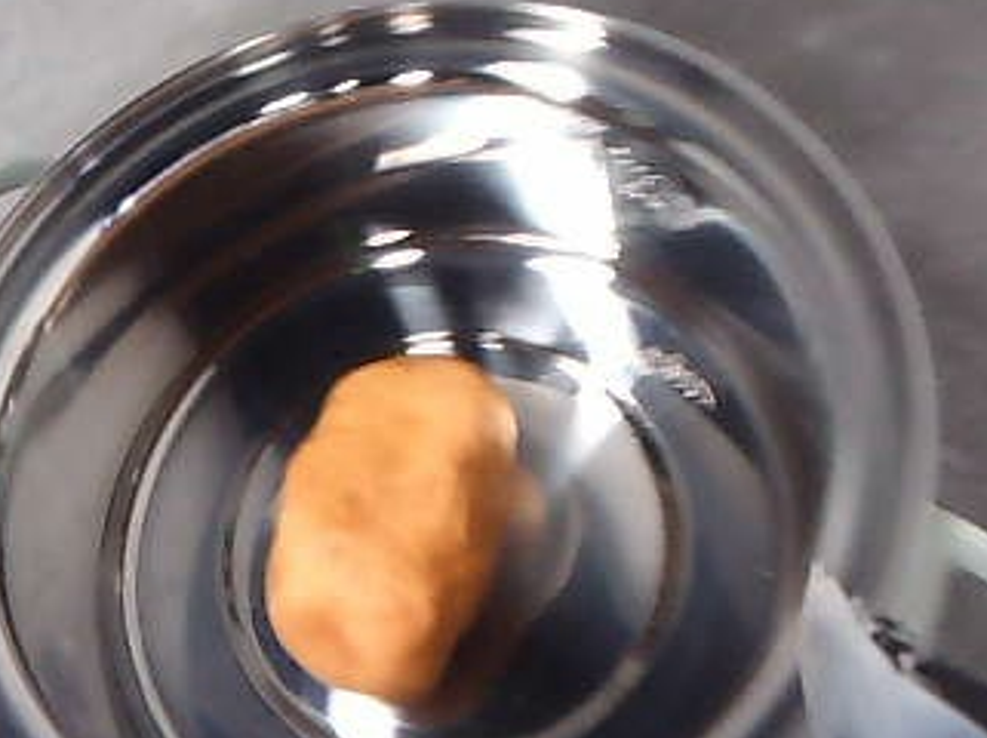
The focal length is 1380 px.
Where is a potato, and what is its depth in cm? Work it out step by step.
Pixel: (404, 484)
Edge pixels: (334, 683), (447, 357)
Apparent size = sqrt((447 - 334)^2 + (683 - 357)^2) = 345 px
Real size ≈ 8.9 cm
Distance = focal length * real size / apparent size = 1380 * 8.9 / 345 = 35.6 cm
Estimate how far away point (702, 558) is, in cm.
37.4
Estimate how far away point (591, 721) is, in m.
0.368
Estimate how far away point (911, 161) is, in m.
0.462
